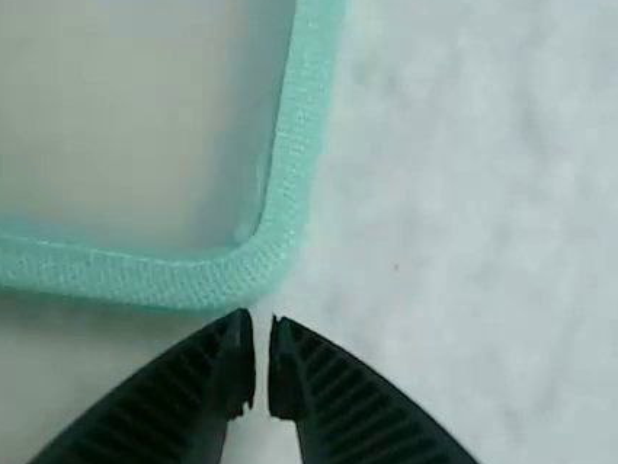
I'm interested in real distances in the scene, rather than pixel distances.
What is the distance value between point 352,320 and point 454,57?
2.44 inches

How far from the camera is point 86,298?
134 mm

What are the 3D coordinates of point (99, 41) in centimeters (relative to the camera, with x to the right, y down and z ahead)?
(-4.5, -4.1, 14.4)

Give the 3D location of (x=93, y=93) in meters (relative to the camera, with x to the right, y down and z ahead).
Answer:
(-0.046, -0.030, 0.142)

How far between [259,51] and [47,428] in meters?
0.091

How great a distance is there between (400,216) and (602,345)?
0.050 metres

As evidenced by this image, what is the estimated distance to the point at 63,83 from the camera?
142 millimetres

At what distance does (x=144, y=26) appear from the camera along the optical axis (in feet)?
0.474

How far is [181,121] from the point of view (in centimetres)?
14.2

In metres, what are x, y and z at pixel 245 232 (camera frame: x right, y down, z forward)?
(-0.014, 0.000, 0.139)

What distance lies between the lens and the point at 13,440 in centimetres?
13.3

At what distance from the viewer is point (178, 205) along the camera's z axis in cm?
14.0

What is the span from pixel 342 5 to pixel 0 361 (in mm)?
104

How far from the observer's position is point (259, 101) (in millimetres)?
143

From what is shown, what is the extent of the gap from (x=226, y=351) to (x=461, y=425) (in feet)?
0.176

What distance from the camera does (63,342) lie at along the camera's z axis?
136mm

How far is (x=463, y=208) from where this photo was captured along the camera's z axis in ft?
0.461

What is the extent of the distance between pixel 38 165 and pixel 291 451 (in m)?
0.080
